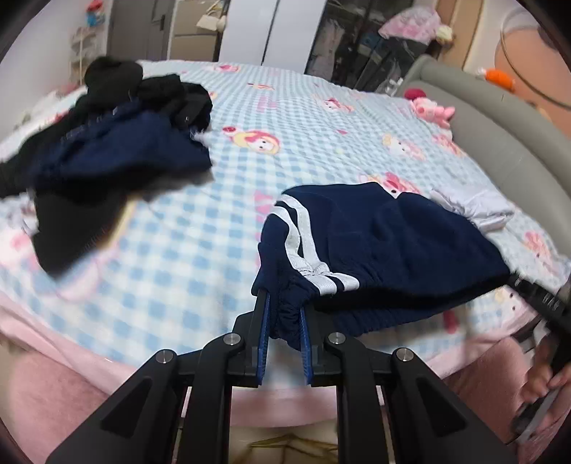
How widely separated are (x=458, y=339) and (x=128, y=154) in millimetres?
492

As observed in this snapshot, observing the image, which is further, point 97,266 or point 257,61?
point 257,61

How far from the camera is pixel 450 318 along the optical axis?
230mm

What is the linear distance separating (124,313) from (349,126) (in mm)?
738

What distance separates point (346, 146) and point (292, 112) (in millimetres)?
211

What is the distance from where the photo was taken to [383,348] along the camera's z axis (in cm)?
19.1

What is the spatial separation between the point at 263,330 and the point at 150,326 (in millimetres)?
125

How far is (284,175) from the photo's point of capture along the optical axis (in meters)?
0.34

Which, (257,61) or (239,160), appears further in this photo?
(257,61)

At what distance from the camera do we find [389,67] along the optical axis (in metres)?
1.63

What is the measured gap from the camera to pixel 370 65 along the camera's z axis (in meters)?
1.64

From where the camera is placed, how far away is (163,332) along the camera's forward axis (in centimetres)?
14.6

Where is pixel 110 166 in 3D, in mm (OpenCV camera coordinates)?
(-200, -77, 189)

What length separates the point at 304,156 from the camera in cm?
41.1

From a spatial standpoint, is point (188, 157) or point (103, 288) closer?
point (103, 288)

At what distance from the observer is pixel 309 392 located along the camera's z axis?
154 mm

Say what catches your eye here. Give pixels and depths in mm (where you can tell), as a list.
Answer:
- grey headboard [504, 117]
- bed [171, 258]: 191 mm
- navy shorts [388, 244]

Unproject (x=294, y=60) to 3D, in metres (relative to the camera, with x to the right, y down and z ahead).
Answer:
(0.087, -1.582, 1.615)
